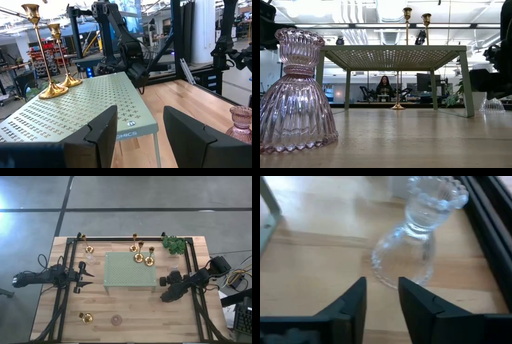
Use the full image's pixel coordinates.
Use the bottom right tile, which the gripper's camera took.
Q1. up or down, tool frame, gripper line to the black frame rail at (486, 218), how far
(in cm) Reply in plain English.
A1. I'd say 3.8 cm up.

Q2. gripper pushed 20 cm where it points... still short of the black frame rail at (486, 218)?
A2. Nope

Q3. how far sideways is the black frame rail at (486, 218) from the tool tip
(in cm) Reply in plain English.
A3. Roughly 14.2 cm right.

